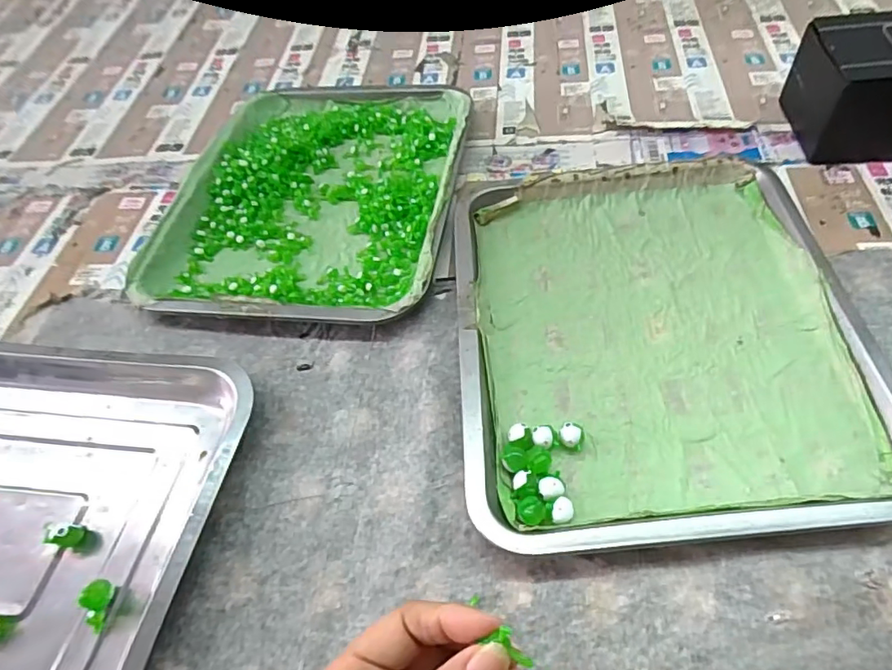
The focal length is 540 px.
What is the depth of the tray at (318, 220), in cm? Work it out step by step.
Opposite edges: (130, 265), (435, 265)
Real size ≈ 27.7 cm
Size in the image = 435 - 130 = 305 px
Distance from the camera = focal length * real size / size in the image = 540 * 27.7 / 305 = 49.0 cm
